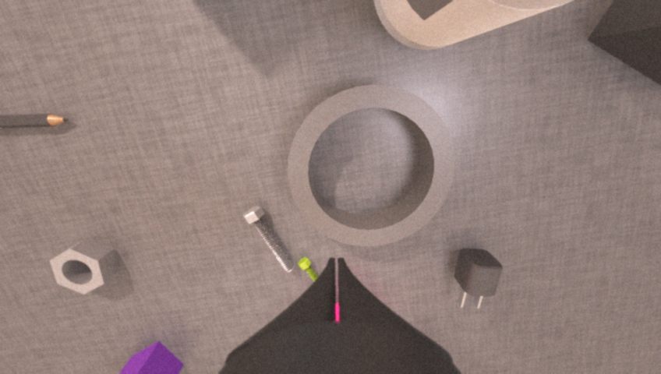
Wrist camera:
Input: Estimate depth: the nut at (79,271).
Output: 0.211 m.
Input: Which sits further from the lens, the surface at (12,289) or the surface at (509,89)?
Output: The surface at (12,289).
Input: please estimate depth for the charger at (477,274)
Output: 0.197 m.
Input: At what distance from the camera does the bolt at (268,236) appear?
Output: 0.202 m.
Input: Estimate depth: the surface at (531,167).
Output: 0.200 m.
